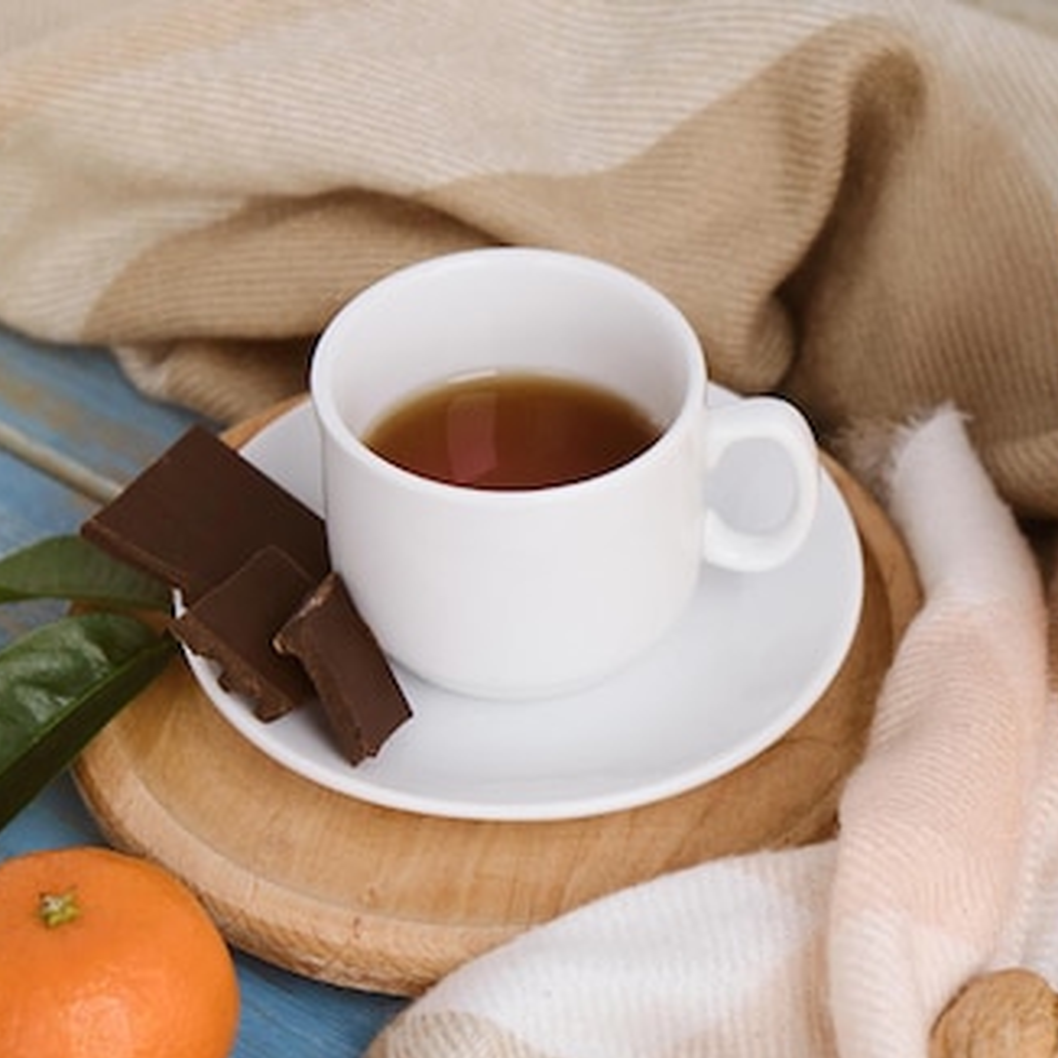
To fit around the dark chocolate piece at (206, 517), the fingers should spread 1.4 in.
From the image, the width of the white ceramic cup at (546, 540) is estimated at 3.6 in.
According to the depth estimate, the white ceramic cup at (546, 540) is 29.9 in from the camera.
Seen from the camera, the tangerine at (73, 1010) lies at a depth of 28.0 in.
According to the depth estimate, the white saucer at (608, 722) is 31.4 in from the camera.
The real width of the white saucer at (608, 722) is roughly 5.0 in.
